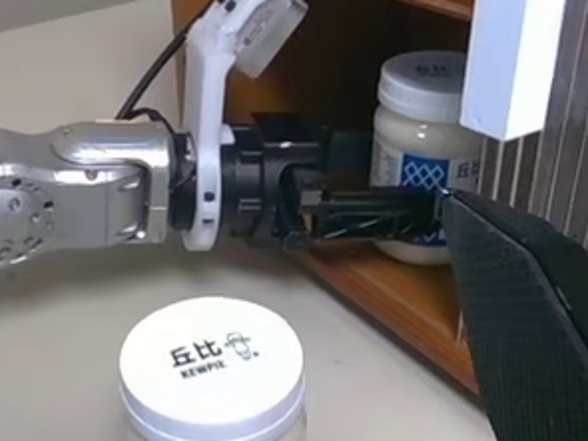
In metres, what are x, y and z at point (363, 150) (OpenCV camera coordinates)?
(0.032, -0.034, 0.389)

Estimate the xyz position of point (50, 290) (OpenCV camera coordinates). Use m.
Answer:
(-0.126, 0.037, 0.400)

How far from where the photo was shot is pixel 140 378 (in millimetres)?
230

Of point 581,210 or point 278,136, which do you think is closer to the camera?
point 581,210

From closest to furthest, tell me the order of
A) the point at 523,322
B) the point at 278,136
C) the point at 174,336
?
the point at 523,322, the point at 174,336, the point at 278,136

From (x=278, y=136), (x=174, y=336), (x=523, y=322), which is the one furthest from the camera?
(x=278, y=136)

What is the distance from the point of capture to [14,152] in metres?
0.312

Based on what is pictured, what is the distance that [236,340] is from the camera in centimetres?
24.4

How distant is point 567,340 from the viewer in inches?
3.25

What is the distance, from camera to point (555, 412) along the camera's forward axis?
0.084m

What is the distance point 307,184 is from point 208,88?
0.062 meters

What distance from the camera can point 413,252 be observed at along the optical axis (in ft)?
1.275

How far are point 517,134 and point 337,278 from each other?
149 millimetres

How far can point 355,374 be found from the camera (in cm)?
36.2

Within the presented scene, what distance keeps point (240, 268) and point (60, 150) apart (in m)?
0.133

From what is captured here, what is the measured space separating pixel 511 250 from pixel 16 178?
252 mm

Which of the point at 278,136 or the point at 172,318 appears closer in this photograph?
the point at 172,318

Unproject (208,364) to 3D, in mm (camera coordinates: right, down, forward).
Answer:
(-26, 42, 235)

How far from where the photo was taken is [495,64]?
0.255m

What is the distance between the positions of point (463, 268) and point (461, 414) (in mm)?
248

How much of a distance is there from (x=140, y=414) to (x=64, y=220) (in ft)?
0.411

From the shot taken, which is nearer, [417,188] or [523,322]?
[523,322]

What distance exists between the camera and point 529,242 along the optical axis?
9.4 centimetres
